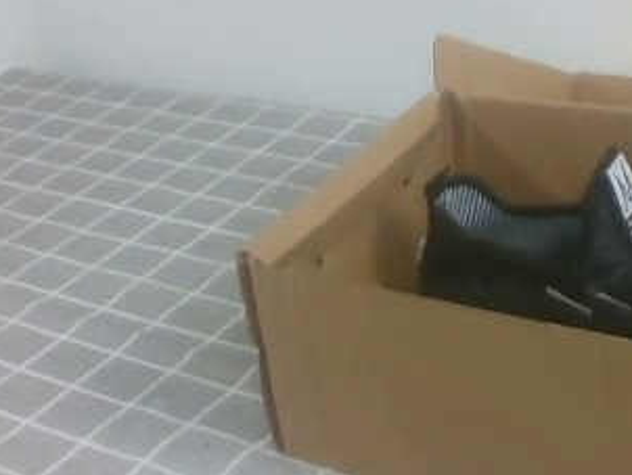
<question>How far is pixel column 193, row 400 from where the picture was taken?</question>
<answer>Roughly 74.5 cm.</answer>
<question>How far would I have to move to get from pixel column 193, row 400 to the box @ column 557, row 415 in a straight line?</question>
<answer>Roughly 26.4 cm.</answer>
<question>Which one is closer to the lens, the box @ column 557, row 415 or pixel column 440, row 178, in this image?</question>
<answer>The box @ column 557, row 415.</answer>
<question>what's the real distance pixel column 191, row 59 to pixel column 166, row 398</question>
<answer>Roughly 48.2 cm.</answer>
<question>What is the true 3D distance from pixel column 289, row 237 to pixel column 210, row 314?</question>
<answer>Roughly 19.7 cm.</answer>
